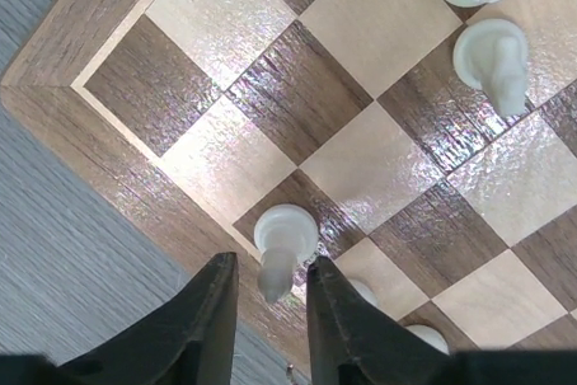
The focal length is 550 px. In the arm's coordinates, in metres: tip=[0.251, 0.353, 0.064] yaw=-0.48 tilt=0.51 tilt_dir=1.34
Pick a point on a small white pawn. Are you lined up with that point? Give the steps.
Small white pawn: pixel (287, 231)
Where the gripper would land: (273, 246)
Error right in the image ≈ 0.004 m
Error up in the image ≈ 0.002 m
Image right, in the arm's axes = (cos(yaw), sin(yaw)) = (cos(-0.48), sin(-0.48)) = (0.887, -0.462)
Image up, in the arm's axes = (-sin(yaw), cos(yaw)) = (0.462, 0.887)
Move = error right × image right + error up × image up = 0.004 × (0.887, -0.462) + 0.002 × (0.462, 0.887) = (0.004, 0.000) m
Goal = tip + move = (0.251, 0.353) + (0.004, 0.000) = (0.255, 0.353) m
Distance to move = √(0.004² + 0.000²) = 0.004 m
Lined up (within 0.02 m)? 0.004 < 0.02, so yes
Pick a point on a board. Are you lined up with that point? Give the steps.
Board: pixel (564, 228)
Where the gripper would land: (273, 246)
Error right in the image ≈ 0.084 m
Error up in the image ≈ 0.005 m
Image right, in the arm's axes = (cos(yaw), sin(yaw)) = (cos(-0.48), sin(-0.48)) = (0.887, -0.462)
Image up, in the arm's axes = (-sin(yaw), cos(yaw)) = (0.462, 0.887)
Move = error right × image right + error up × image up = 0.084 × (0.887, -0.462) + 0.005 × (0.462, 0.887) = (0.077, -0.034) m
Goal = tip + move = (0.251, 0.353) + (0.077, -0.034) = (0.328, 0.319) m
Distance to move = √(0.077² + (-0.034)²) = 0.084 m
Lined up (within 0.02 m)? 0.084 ≥ 0.02, so no
